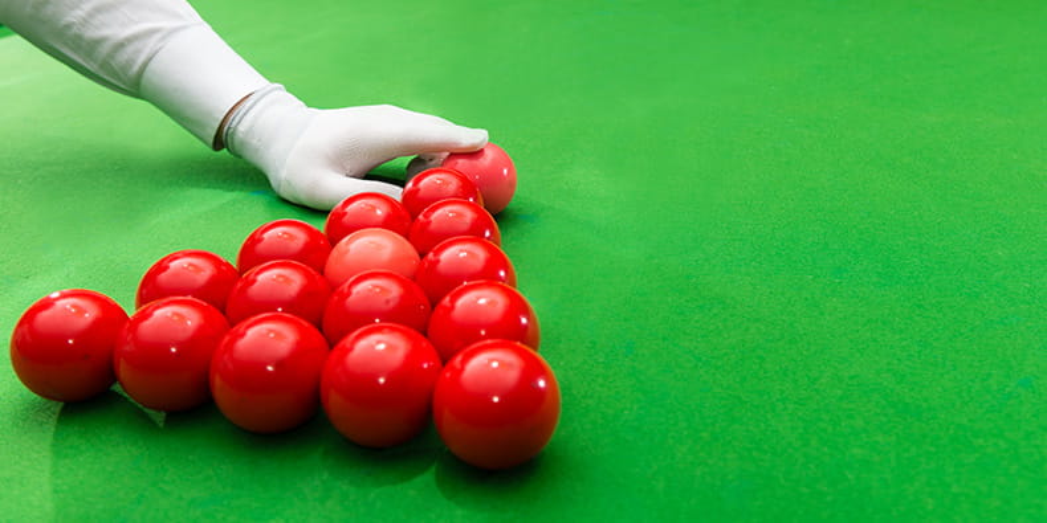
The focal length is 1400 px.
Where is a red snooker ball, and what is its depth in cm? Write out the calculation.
Position in the image: (496, 404)
Opposite edges: (461, 460), (530, 350)
Size in pixels = sqrt((530 - 461)^2 + (460 - 350)^2) = 130 px
Physical size ≈ 5.5 cm
Depth = focal length * physical size / size in pixels = 1400 * 5.5 / 130 = 59.2 cm
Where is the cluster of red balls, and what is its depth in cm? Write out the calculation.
Position in the image: (329, 327)
Opposite edges: (11, 343), (532, 315)
Size in pixels = sqrt((532 - 11)^2 + (343 - 315)^2) = 522 px
Physical size ≈ 23.9 cm
Depth = focal length * physical size / size in pixels = 1400 * 23.9 / 522 = 64.1 cm
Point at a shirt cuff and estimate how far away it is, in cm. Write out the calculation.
Position in the image: (198, 81)
Opposite edges: (146, 68), (264, 86)
Size in pixels = sqrt((264 - 146)^2 + (86 - 68)^2) = 119 px
Physical size ≈ 7.3 cm
Depth = focal length * physical size / size in pixels = 1400 * 7.3 / 119 = 85.9 cm
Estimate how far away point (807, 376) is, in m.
0.650
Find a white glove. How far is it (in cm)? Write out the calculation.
Position in the image: (334, 143)
Opposite edges: (225, 143), (485, 143)
Size in pixels = 485 - 225 = 260 px
Physical size ≈ 15.6 cm
Depth = focal length * physical size / size in pixels = 1400 * 15.6 / 260 = 84.0 cm
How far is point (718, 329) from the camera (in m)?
0.686
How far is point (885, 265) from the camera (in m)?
0.738
